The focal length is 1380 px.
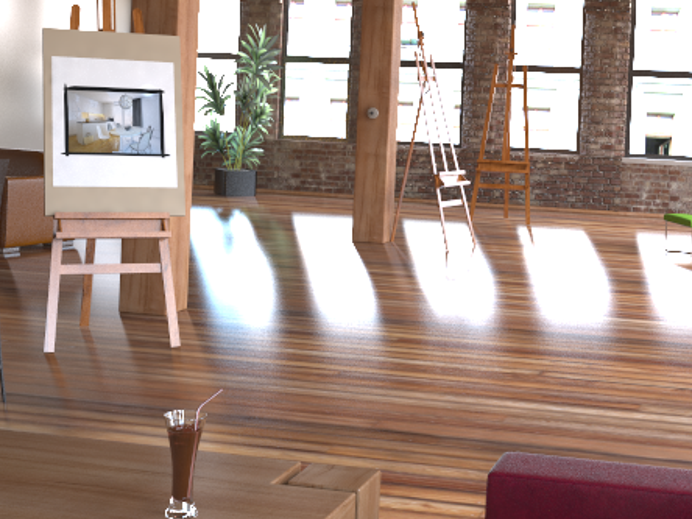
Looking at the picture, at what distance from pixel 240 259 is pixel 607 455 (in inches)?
230

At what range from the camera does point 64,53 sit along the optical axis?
7032mm

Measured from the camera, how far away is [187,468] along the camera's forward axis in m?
2.50

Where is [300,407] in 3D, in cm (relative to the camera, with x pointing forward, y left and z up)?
(584, 18, -61)

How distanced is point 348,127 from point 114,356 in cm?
1083

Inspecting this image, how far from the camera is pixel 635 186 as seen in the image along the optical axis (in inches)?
638

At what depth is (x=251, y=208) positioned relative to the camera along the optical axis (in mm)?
15267

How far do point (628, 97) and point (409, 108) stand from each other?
2.74 m

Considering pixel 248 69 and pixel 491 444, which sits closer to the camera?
pixel 491 444

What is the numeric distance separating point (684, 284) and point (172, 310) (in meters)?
4.55

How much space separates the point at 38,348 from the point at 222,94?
404 inches

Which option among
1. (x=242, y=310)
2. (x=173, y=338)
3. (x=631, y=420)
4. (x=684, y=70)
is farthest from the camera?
(x=684, y=70)

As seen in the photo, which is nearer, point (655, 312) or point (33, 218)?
point (655, 312)

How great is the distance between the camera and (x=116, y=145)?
707 centimetres

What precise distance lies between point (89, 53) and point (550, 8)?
10322 mm

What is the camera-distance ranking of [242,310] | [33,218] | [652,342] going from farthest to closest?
[33,218] → [242,310] → [652,342]

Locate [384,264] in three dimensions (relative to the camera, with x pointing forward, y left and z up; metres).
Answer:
(10.73, -0.30, -0.03)

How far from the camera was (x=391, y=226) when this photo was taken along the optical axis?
12396 mm

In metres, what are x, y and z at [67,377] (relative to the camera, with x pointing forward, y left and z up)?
(6.29, 1.21, -0.51)

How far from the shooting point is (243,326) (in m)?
7.74

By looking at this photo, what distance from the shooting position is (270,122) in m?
17.6

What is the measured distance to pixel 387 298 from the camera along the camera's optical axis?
8954 millimetres

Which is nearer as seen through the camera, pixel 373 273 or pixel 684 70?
pixel 373 273
